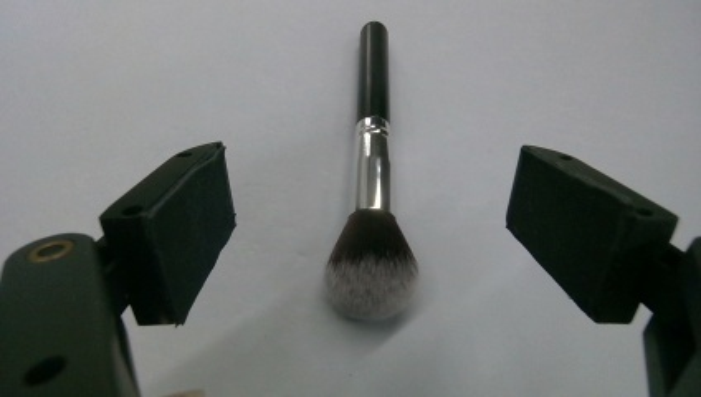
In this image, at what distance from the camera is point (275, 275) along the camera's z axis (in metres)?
0.15

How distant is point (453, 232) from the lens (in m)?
0.16

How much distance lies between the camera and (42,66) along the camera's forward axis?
0.665 feet

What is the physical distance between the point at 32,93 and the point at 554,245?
255 mm

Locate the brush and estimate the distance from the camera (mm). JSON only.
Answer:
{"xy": [372, 205], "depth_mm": 141}

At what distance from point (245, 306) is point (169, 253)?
73 millimetres

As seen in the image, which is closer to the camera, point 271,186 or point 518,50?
point 271,186

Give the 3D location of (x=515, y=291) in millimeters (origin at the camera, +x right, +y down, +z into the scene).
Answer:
(66, 38, 144)

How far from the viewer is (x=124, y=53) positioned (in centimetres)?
21.0

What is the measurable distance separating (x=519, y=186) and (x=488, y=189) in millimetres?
75

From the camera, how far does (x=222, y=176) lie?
9.4cm

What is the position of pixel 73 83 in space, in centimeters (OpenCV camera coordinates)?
(-15.4, -6.4, 19.7)

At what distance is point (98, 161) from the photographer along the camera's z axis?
0.17 meters

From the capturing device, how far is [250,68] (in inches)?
8.12

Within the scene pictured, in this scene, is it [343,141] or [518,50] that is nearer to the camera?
[343,141]

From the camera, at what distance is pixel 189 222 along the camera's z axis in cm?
7.9

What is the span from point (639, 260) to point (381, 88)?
0.14 m

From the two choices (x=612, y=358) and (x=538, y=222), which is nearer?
(x=538, y=222)
